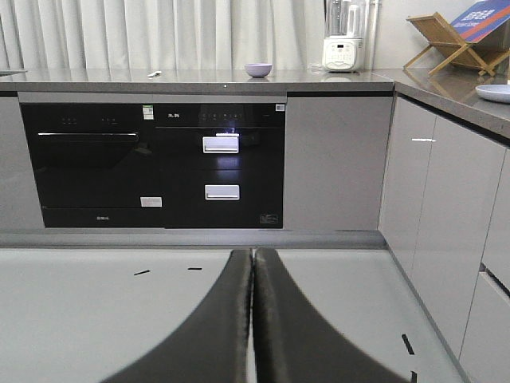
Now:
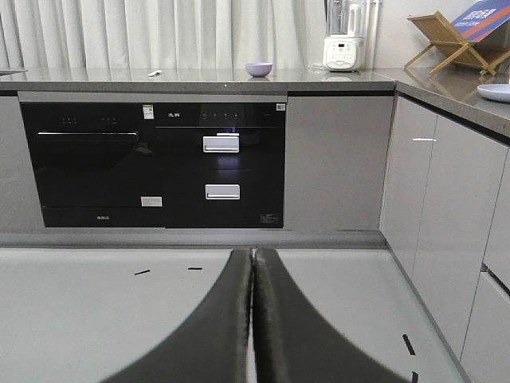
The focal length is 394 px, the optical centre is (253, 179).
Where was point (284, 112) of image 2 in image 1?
[283, 113]
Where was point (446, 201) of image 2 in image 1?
[445, 201]
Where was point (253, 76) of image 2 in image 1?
[252, 76]
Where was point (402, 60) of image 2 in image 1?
[401, 60]
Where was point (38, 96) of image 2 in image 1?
[38, 97]
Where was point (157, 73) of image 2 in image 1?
[157, 74]
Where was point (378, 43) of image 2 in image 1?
[378, 44]
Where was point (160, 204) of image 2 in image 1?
[160, 205]
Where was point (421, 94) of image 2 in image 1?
[420, 95]
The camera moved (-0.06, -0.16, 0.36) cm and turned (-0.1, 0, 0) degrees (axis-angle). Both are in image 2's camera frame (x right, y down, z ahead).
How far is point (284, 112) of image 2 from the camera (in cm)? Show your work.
Same point in image 1: (283, 113)
Lens distortion: small
Without the rotation = (283, 113) rotated by (0.1, 0, 0) degrees = (283, 112)
Parallax in x = 283 - 284 = -1 px, too small to triangulate
Depth by eye: about 173.1 cm
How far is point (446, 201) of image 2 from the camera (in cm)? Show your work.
Same point in image 1: (445, 201)
Lens distortion: small
Without the rotation = (445, 201) rotated by (0.1, 0, 0) degrees = (445, 200)
Parallax in x = 445 - 446 = -1 px, too small to triangulate
Depth by eye: about 121.9 cm
